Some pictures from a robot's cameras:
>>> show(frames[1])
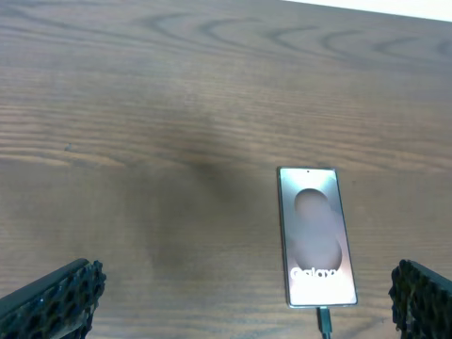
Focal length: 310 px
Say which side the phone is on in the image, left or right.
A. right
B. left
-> A
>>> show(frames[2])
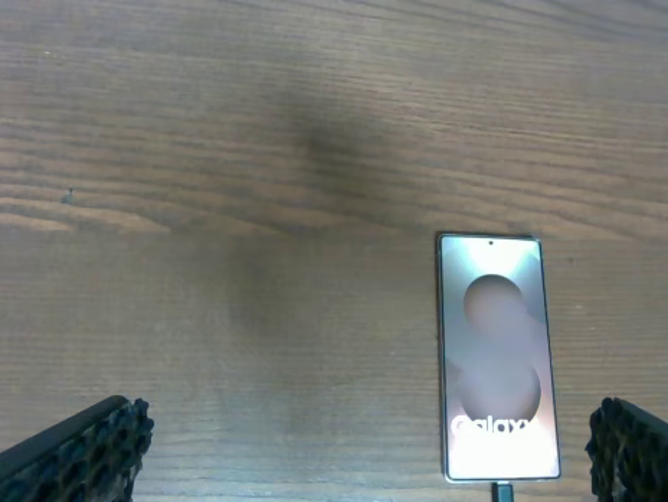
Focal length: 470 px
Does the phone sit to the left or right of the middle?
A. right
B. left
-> A
